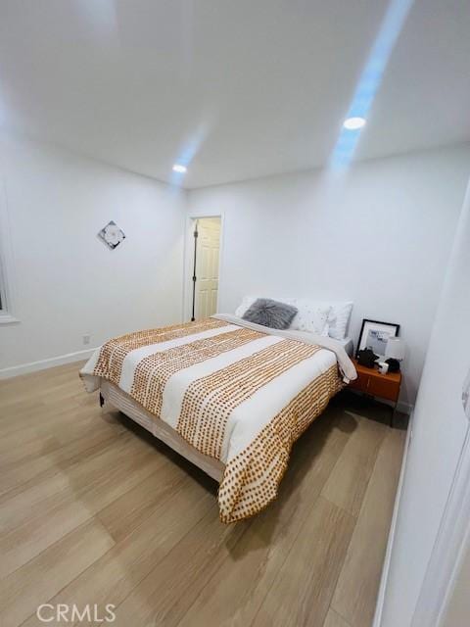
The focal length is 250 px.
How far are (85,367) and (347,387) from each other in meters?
2.61

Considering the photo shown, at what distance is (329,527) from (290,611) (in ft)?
1.46

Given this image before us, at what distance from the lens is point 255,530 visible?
1.35m

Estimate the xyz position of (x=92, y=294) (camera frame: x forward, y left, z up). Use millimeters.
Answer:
(3303, 1866, 250)

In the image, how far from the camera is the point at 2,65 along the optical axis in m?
1.55

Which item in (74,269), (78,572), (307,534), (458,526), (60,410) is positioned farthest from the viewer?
(74,269)

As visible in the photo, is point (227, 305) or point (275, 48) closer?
point (275, 48)

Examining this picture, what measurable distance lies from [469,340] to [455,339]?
0.99 feet

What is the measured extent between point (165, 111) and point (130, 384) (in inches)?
82.0

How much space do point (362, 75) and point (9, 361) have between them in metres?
3.93

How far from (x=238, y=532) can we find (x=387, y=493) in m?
0.99

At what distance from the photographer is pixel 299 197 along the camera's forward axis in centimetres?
307

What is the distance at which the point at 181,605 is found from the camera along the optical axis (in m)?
1.04

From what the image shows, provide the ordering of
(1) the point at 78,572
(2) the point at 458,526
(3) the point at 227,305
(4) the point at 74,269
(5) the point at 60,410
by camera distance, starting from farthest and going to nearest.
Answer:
(3) the point at 227,305
(4) the point at 74,269
(5) the point at 60,410
(1) the point at 78,572
(2) the point at 458,526

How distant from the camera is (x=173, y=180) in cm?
369

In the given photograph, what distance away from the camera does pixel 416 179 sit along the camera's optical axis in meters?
2.35

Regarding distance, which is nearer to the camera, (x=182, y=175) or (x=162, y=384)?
(x=162, y=384)

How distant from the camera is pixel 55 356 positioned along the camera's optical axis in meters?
3.08

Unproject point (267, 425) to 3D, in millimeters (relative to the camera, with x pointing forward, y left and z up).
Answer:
(1334, -174, -593)

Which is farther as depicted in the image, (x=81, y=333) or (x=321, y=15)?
(x=81, y=333)

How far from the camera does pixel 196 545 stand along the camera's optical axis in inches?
49.6

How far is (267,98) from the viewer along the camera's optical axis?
1.74 m

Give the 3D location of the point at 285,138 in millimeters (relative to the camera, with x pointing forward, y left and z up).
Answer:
(2285, -457, 1584)
